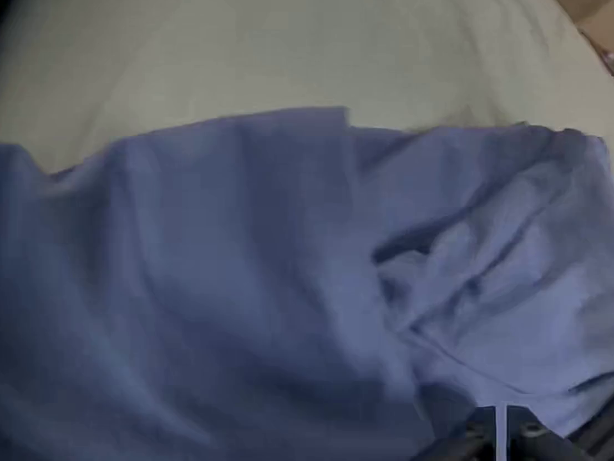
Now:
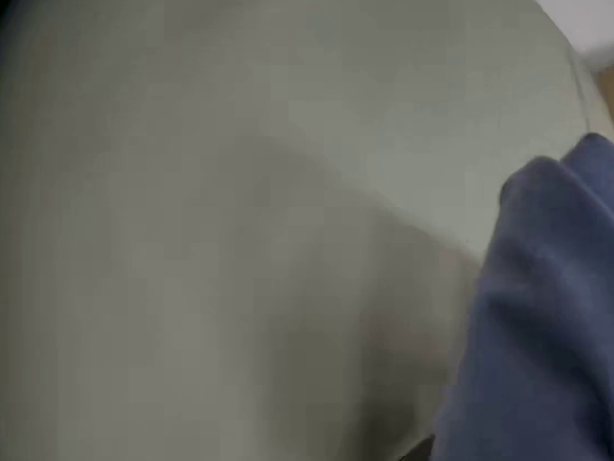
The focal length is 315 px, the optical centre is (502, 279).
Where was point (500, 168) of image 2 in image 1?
out of view
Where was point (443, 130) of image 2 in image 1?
out of view
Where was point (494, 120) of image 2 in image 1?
out of view
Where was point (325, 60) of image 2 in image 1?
out of view
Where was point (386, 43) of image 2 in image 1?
out of view
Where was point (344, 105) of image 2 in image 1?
out of view
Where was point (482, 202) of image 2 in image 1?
out of view
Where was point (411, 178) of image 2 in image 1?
out of view
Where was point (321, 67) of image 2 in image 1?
out of view
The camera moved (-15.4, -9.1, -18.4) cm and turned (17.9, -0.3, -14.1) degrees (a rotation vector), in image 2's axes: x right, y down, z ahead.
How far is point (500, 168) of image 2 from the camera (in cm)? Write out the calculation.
Match in image 1: out of view, so can't triangulate
Estimated depth ≈ 27.6 cm
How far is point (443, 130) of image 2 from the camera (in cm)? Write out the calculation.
Match in image 1: out of view, so can't triangulate
Estimated depth ≈ 22.9 cm
